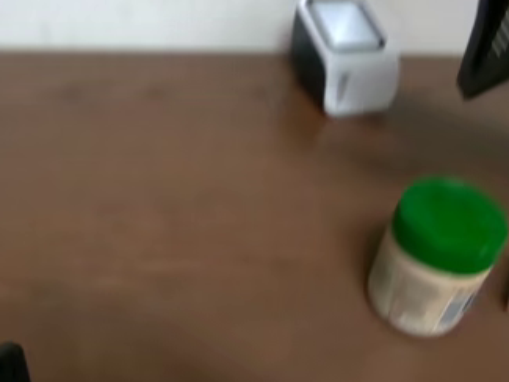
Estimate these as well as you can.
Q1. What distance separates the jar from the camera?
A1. 287 mm.

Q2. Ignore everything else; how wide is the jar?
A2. 62 mm.

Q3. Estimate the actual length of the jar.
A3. 99 mm.

